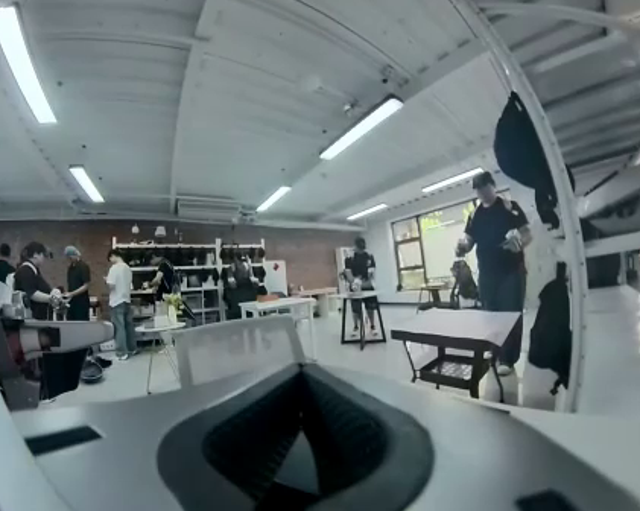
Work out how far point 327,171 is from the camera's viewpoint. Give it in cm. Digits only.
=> 404.1
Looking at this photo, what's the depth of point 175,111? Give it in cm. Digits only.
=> 199.5
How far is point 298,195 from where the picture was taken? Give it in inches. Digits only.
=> 196.2
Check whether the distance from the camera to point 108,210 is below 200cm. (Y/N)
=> N
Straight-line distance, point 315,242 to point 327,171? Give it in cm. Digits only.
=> 218.2
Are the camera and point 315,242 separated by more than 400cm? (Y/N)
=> Y
